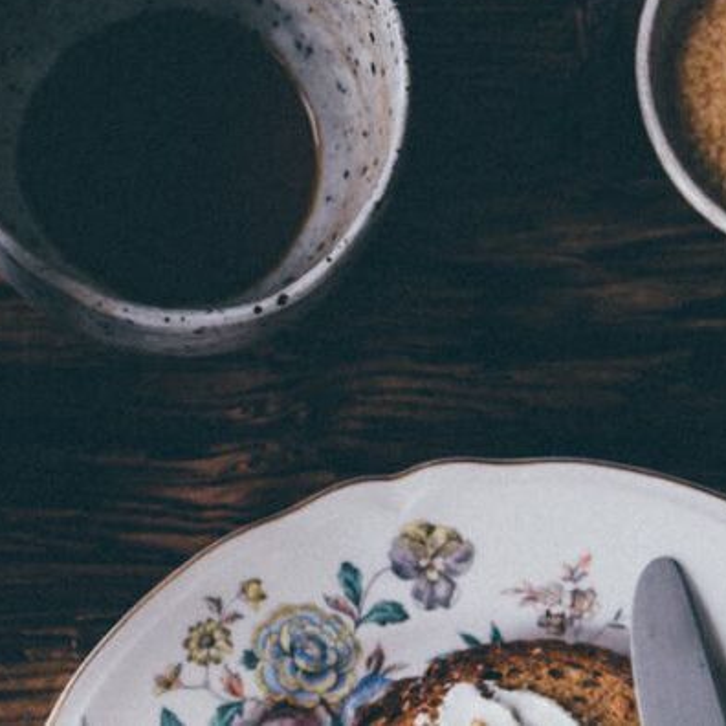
Operator: Width across the butter knife, please. [inches] Digits only.
Robot: 0.7
